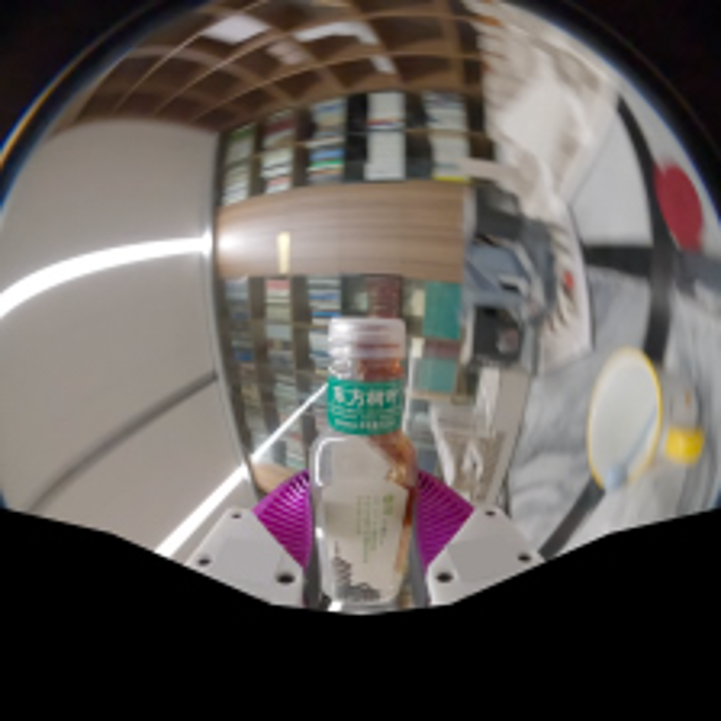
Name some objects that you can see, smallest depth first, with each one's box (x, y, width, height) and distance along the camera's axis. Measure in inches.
1. bookshelf: [219, 90, 273, 116]; 64.8 in
2. bookshelf: [222, 274, 242, 199]; 100.4 in

